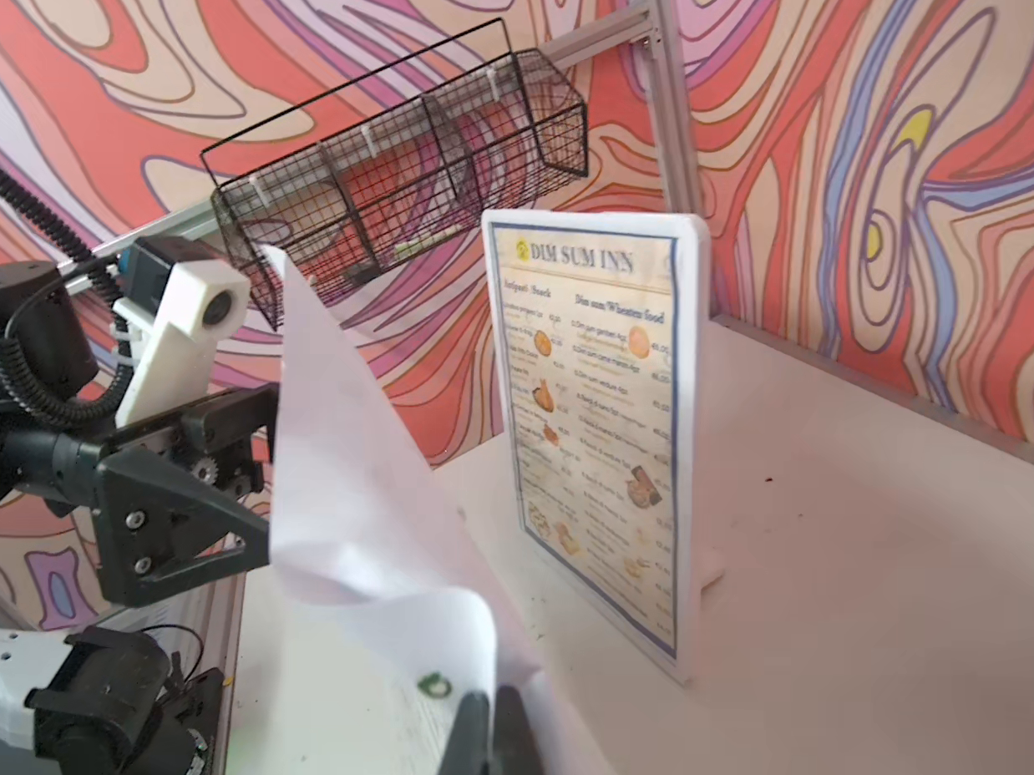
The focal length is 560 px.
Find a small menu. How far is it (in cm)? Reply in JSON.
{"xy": [582, 291], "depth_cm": 39.1}
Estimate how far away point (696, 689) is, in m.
0.407
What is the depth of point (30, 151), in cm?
55.6
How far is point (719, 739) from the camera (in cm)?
37.7
